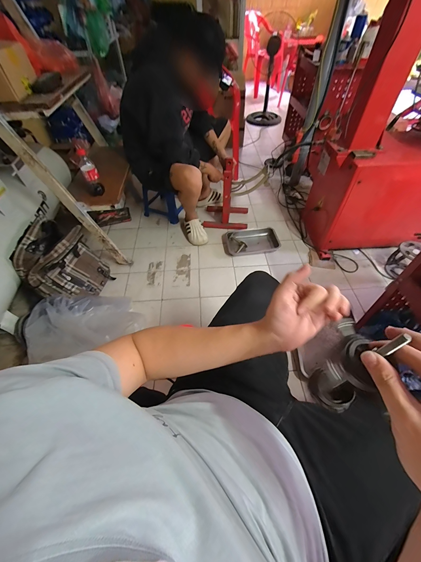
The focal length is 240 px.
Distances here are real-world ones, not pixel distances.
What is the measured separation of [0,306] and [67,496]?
942 millimetres

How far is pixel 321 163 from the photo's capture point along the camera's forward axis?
1.25 m

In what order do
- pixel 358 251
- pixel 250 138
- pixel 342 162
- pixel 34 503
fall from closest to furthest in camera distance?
pixel 34 503 → pixel 342 162 → pixel 358 251 → pixel 250 138

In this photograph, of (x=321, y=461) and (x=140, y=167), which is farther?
(x=140, y=167)

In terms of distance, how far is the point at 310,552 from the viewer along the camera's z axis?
0.861 feet

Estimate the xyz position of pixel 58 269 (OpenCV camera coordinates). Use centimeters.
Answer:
(-65.0, -5.0, 101.6)

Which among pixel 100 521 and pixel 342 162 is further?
pixel 342 162

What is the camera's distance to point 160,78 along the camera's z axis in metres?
0.97

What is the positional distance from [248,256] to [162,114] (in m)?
0.80

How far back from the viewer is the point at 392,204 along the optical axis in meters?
1.31

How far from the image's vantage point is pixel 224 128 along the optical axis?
138.5cm

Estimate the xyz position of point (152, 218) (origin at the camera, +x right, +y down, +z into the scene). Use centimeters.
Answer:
(-38.4, -41.5, 157.7)

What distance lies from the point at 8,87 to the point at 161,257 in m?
0.85

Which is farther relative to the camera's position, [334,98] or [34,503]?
[334,98]

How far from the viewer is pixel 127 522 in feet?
0.53

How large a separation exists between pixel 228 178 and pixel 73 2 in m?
1.39

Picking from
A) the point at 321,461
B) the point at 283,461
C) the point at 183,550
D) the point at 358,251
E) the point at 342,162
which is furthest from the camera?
the point at 358,251

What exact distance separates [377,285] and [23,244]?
1.58 metres

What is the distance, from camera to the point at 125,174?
3.809 ft

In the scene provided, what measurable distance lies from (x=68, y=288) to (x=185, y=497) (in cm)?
106.3

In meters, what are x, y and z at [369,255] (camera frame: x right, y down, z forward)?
(0.891, -0.145, 1.332)

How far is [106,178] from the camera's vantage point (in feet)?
3.63

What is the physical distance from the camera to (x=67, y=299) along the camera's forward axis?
3.283 feet
